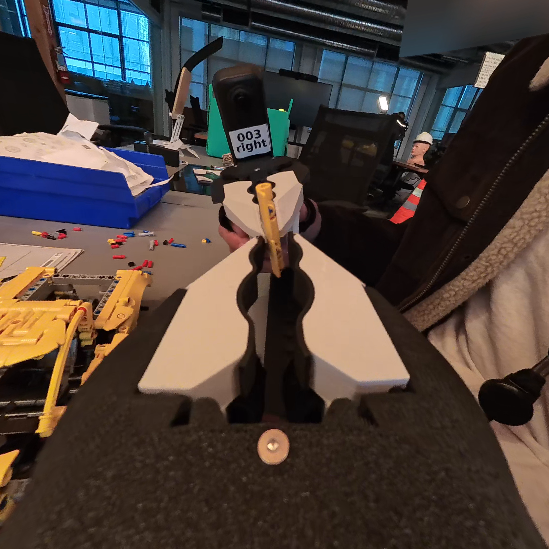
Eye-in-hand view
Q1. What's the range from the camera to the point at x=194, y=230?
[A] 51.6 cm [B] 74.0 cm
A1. A

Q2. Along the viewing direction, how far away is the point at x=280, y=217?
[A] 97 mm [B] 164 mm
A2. B

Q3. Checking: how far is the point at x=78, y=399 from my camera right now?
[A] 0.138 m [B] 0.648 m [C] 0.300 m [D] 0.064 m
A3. D

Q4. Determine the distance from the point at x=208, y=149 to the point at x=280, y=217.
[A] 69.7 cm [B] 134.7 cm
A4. B

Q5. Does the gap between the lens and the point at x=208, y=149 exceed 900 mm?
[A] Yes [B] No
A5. A

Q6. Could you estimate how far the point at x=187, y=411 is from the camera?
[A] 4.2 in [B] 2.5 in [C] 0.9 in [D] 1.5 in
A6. B

